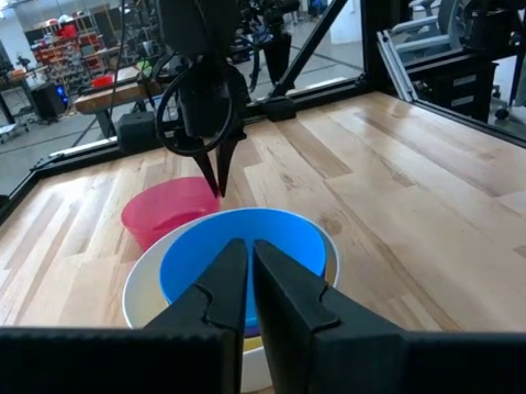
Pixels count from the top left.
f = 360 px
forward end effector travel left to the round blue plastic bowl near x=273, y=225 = 171 mm
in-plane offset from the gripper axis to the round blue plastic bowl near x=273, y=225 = 36 mm right; 64 mm down
